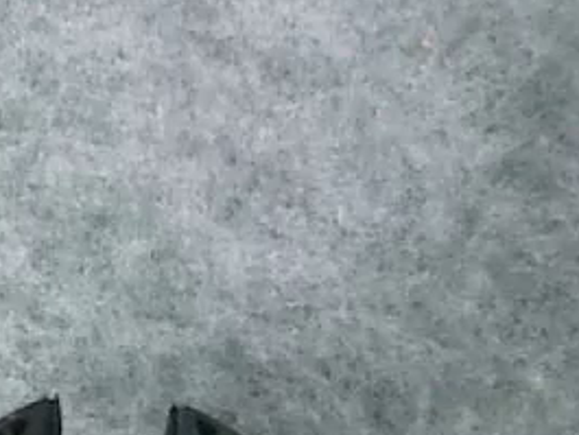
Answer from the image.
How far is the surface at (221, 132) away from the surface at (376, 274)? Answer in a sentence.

The segment joining the surface at (221, 132) and the surface at (376, 274) has a length of 33 mm.

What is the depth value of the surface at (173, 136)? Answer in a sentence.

The distance between the camera and the surface at (173, 136) comes out to 157 mm.

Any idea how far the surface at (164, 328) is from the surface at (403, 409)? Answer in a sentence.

The estimated distance from the surface at (403, 409) to the surface at (164, 328) is 38 mm.

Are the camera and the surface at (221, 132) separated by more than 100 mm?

yes

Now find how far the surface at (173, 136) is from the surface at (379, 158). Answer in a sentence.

distance from the surface at (379, 158) to the surface at (173, 136) is roughly 33 mm

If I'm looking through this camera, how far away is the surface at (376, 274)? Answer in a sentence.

Measured from the camera, the surface at (376, 274) is 156 mm away.

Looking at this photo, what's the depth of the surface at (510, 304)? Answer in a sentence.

In camera coordinates, the surface at (510, 304) has a depth of 158 mm.

